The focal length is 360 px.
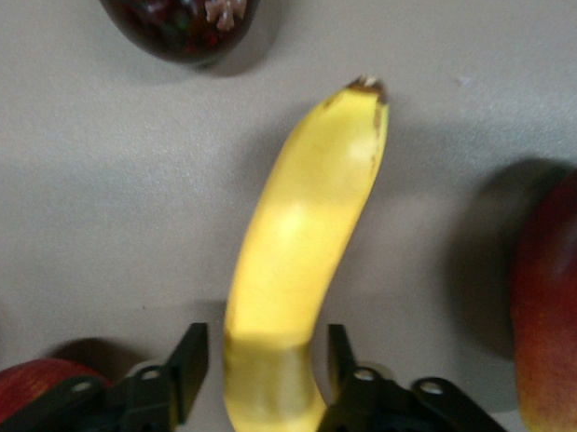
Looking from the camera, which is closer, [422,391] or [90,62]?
[422,391]

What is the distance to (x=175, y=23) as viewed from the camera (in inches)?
4.58

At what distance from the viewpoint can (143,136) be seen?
0.546 ft

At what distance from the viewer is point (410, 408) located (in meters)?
0.105

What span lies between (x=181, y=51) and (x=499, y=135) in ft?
0.444

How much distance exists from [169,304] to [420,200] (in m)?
0.130

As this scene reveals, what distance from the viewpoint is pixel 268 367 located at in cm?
13.8

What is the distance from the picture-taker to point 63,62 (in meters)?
0.163

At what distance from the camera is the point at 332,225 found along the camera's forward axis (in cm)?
13.2

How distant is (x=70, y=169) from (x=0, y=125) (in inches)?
1.50

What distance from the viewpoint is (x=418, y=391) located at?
0.105 meters

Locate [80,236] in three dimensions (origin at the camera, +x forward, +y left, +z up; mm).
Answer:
(175, 101, -10)

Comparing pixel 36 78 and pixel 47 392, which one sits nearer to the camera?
pixel 47 392

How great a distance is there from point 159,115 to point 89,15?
0.174 feet

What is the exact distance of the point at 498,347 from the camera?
0.563 feet

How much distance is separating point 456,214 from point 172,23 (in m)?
0.138

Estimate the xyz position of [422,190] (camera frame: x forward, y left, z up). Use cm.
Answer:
(16.3, -6.1, 1.2)

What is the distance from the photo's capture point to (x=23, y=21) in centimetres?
16.1

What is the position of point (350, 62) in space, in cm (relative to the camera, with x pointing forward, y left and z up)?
(15.6, -2.7, 6.7)

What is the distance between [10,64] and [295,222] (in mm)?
152

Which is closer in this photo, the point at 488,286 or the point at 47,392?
the point at 47,392
